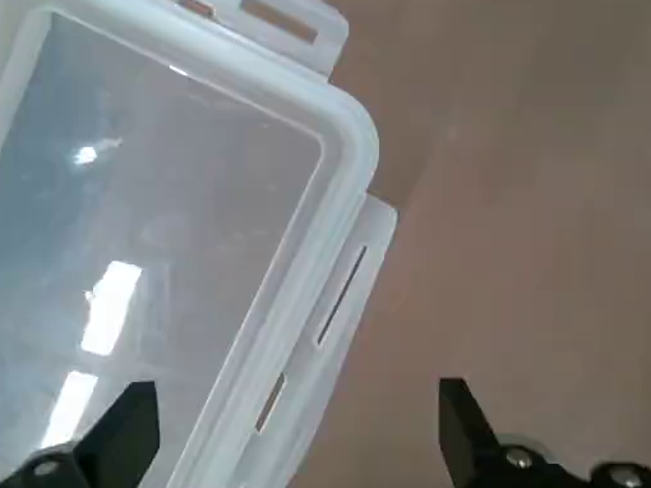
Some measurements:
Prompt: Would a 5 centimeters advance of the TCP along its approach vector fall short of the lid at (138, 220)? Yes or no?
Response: yes

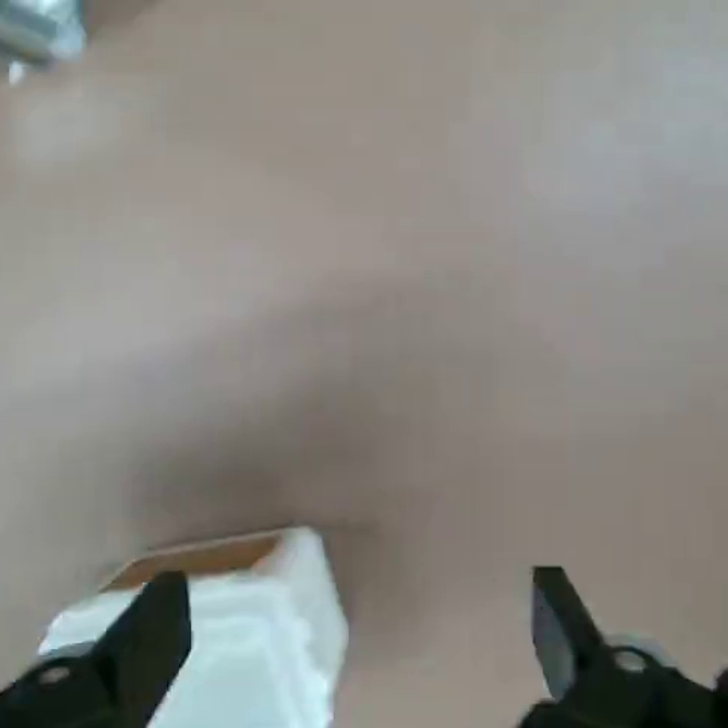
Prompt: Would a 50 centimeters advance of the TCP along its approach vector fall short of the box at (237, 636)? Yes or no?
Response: no

